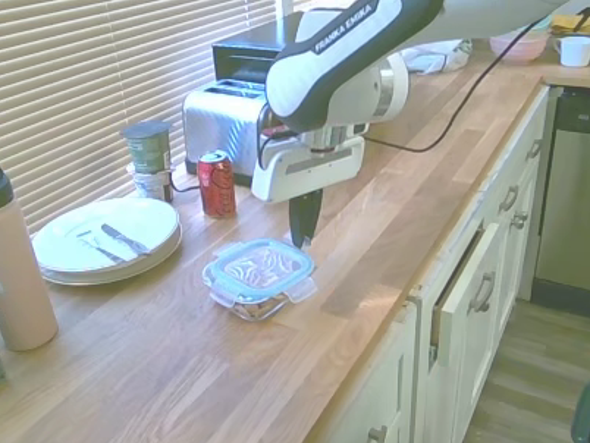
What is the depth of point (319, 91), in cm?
60.4
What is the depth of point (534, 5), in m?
0.484
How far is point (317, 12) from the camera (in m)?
0.716
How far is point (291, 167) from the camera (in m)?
0.780
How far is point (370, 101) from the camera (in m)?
0.661
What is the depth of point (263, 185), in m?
0.764
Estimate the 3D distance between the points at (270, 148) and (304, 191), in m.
0.094
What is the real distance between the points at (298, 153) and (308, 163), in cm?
3.4
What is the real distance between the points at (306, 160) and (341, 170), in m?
0.084
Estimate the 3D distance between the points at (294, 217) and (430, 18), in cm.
41.6
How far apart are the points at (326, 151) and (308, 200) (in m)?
0.084
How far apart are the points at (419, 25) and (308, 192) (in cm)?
36.5
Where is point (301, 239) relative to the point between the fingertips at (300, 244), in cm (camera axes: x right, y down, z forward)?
0.2, -0.8, -2.0
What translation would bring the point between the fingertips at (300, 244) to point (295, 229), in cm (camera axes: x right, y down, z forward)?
-0.7, -2.4, -1.9
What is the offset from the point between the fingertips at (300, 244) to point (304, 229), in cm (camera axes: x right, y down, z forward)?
0.6, -2.4, -2.6
